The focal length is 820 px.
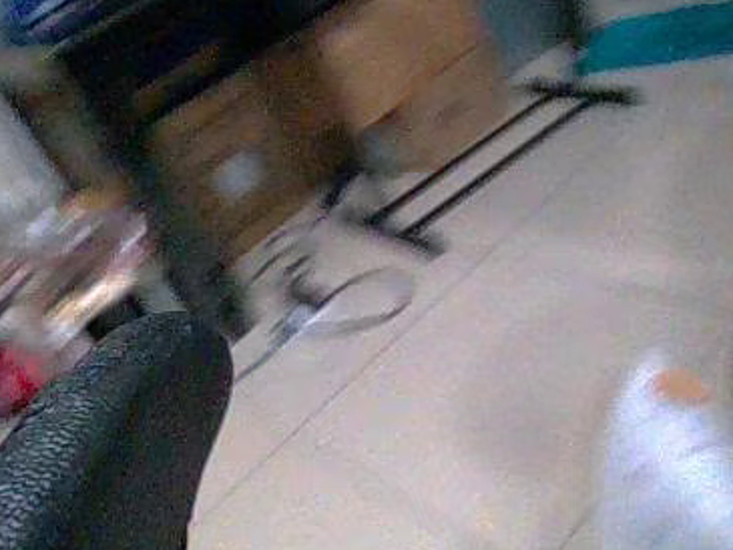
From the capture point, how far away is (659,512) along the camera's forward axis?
63.7 cm

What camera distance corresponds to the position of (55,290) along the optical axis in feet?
4.970

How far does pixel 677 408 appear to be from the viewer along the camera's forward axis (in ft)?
2.299

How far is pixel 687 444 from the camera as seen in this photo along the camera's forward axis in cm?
66.3

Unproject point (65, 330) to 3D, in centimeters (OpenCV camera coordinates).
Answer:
(-54.7, 10.2, 152.6)

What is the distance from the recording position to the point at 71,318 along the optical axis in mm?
1519

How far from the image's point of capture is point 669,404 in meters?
0.706

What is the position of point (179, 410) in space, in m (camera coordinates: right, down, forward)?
(-0.019, 0.014, 0.084)

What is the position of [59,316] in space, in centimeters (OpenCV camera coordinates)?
(-55.4, 7.6, 151.5)

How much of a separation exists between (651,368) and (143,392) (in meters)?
0.737

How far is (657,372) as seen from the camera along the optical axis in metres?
0.745

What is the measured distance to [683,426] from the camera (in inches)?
26.79

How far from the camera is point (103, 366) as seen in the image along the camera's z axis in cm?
8.1
